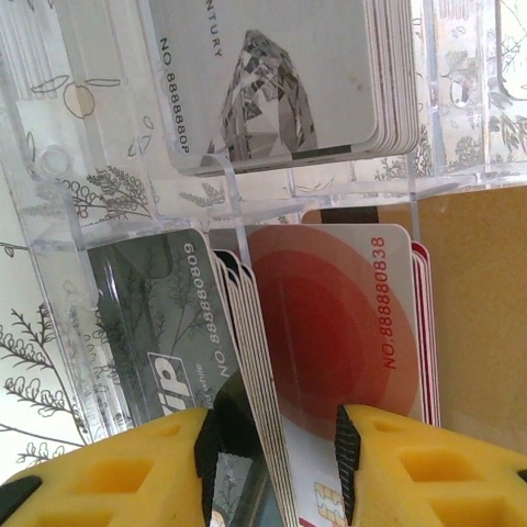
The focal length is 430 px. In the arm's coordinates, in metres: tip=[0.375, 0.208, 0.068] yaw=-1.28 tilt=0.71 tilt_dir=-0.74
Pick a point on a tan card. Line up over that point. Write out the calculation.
Tan card: at (511, 329)
Going straight down, the gripper lands at: (277, 426)
Error right in the image ~ 0.030 m
Error up in the image ~ 0.023 m
Image right, in the arm's axes = (cos(yaw), sin(yaw)) = (cos(-1.28), sin(-1.28)) = (0.287, -0.958)
Image up, in the arm's axes = (-sin(yaw), cos(yaw)) = (0.958, 0.287)
Move = error right * image right + error up * image up = 0.030 * (0.287, -0.958) + 0.023 * (0.958, 0.287) = (0.031, -0.022) m
Goal = tip + move = (0.375, 0.208) + (0.031, -0.022) = (0.406, 0.186) m
Distance to move = sqrt(0.031**2 + (-0.022)**2) = 0.038 m
Lined up before the move (within 0.02 m)? 0.038 >= 0.02, so no
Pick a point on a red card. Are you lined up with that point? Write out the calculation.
Red card: at (328, 318)
Going straight down, the gripper lands at: (277, 426)
Error right in the image ~ 0.008 m
Error up in the image ~ 0.024 m
Image right, in the arm's axes = (cos(yaw), sin(yaw)) = (cos(-1.28), sin(-1.28)) = (0.287, -0.958)
Image up, in the arm's axes = (-sin(yaw), cos(yaw)) = (0.958, 0.287)
Move = error right * image right + error up * image up = 0.008 * (0.287, -0.958) + 0.024 * (0.958, 0.287) = (0.025, -0.001) m
Goal = tip + move = (0.375, 0.208) + (0.025, -0.001) = (0.400, 0.207) m
Distance to move = sqrt(0.025**2 + (-0.001)**2) = 0.025 m
Lined up (within 0.02 m)? 0.025 >= 0.02, so no
